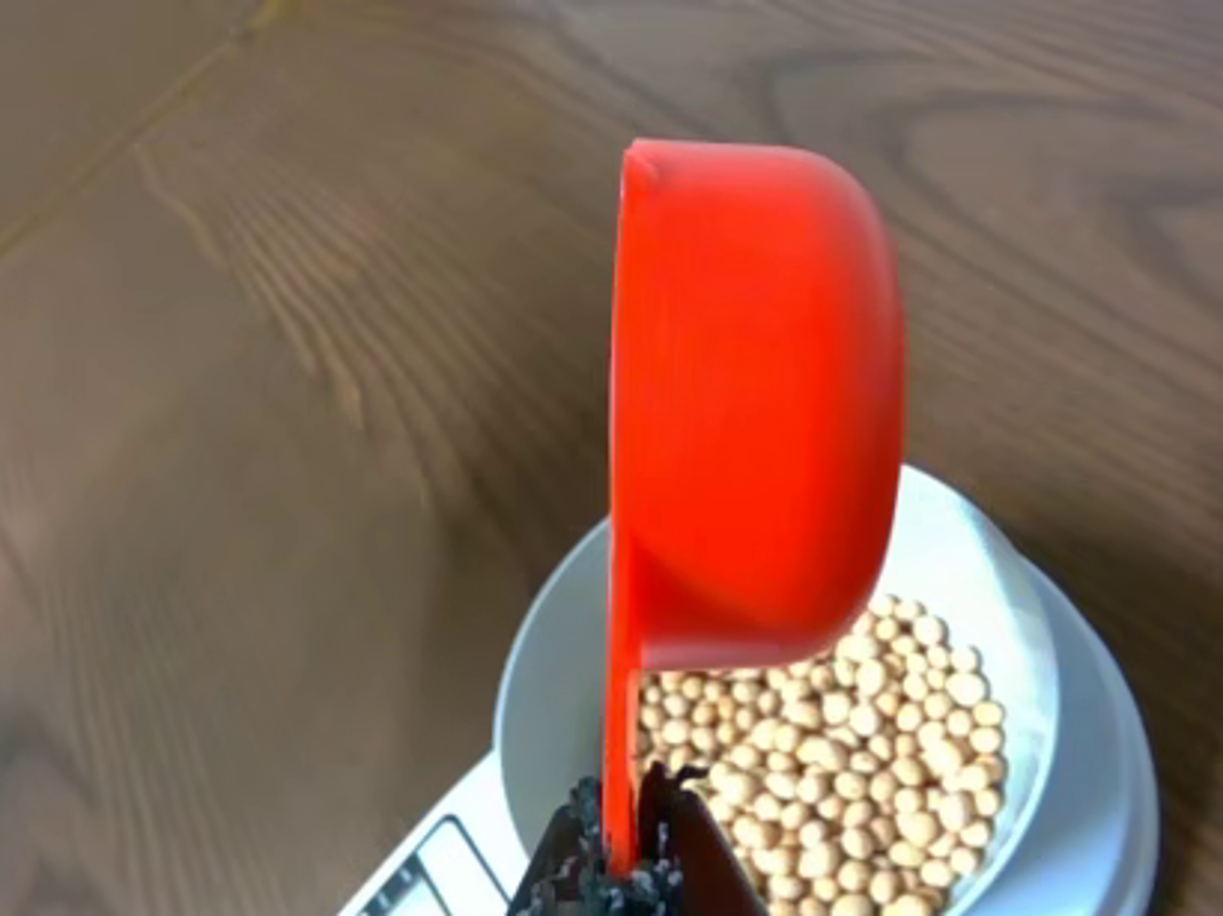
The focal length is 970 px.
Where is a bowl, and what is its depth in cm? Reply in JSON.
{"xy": [953, 562], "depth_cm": 20.6}
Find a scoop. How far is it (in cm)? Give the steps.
Pixel: (753, 302)
Edge pixels: (614, 506), (891, 512)
Size in the image = sqrt((891 - 614)**2 + (512 - 506)**2) = 277 px
Actual size ~ 2.7 cm
Depth = focal length * actual size / size in the image = 970 * 2.7 / 277 = 9.5 cm
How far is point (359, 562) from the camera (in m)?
0.400
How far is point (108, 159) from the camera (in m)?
0.775
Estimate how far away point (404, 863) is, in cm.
29.3
